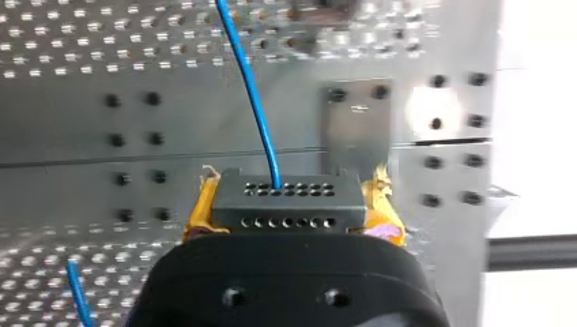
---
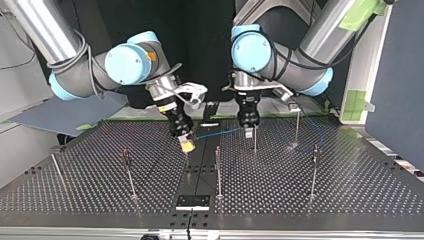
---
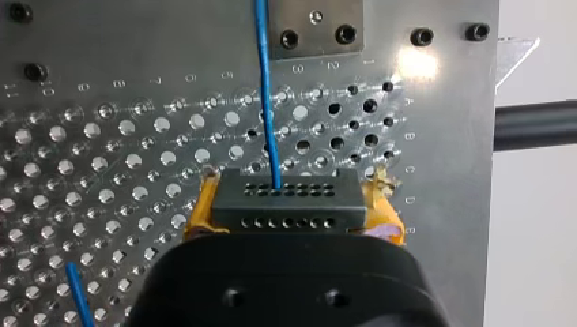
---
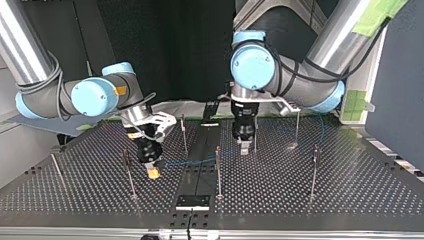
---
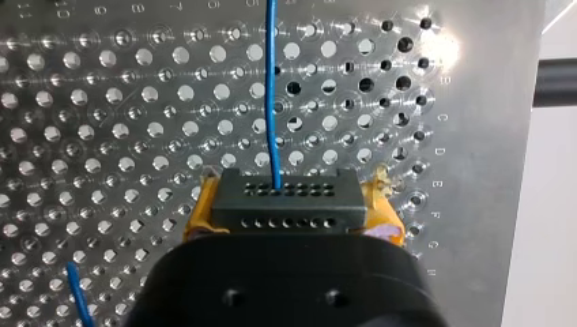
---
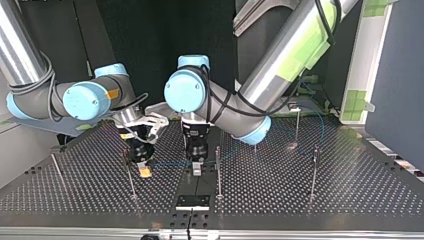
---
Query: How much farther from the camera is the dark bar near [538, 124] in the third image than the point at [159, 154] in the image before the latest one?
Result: 3.7 cm
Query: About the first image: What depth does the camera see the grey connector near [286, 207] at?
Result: 11.0 cm
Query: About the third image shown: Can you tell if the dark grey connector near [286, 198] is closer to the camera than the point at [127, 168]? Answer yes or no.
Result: yes
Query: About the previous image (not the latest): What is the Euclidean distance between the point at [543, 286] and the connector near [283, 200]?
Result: 29.8 cm
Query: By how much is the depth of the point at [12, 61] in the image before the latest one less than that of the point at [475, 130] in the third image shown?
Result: 3.5 cm
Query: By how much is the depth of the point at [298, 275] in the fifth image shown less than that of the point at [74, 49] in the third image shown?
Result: 15.0 cm
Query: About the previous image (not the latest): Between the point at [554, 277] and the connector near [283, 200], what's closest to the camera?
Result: the connector near [283, 200]
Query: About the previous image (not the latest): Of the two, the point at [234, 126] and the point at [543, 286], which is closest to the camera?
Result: the point at [234, 126]
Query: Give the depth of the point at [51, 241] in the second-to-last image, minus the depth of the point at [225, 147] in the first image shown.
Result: -6.8 cm
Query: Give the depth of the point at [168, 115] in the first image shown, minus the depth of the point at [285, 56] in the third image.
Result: 9.4 cm
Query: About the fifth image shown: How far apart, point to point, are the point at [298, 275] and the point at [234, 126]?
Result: 17.4 cm
